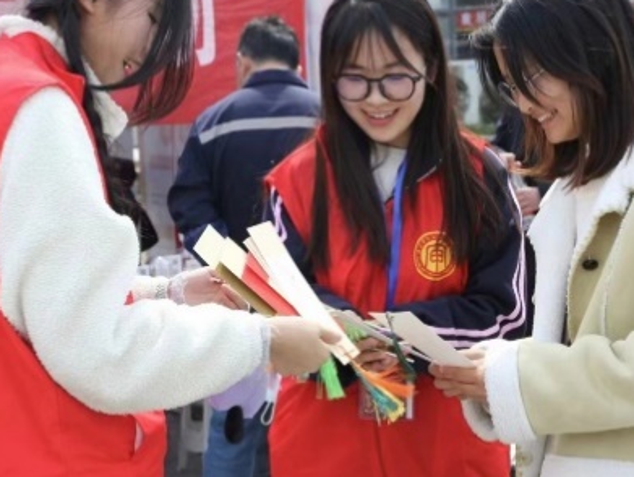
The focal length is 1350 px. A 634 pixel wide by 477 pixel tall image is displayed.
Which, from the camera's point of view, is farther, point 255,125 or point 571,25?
point 255,125

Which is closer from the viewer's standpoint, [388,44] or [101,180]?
[101,180]

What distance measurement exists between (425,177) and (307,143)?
0.94ft

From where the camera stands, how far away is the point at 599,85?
2157 mm

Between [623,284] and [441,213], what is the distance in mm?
601

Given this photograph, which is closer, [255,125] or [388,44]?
[388,44]

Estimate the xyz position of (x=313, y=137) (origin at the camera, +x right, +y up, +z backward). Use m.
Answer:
(-0.01, 0.21, -2.82)

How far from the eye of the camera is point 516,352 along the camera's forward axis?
7.19 feet

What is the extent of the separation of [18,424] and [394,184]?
1055 mm

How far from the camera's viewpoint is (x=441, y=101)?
277 cm

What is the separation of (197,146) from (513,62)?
3.17 metres

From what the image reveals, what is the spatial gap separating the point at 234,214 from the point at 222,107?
415 millimetres

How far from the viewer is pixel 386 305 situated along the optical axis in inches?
104

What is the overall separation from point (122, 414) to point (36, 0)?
0.63m

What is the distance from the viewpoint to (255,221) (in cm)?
513

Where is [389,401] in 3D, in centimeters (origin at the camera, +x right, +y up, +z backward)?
(13, -29, -241)

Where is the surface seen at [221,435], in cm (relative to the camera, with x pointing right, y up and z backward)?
(-34, -71, -485)

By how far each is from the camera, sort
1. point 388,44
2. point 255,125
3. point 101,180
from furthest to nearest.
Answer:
point 255,125, point 388,44, point 101,180

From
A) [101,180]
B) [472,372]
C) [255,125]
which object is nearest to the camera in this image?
[101,180]

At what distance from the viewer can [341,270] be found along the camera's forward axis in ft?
8.70

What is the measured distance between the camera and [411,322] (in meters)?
2.23

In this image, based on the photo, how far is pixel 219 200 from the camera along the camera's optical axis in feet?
17.4

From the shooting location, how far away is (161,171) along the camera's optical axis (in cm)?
722
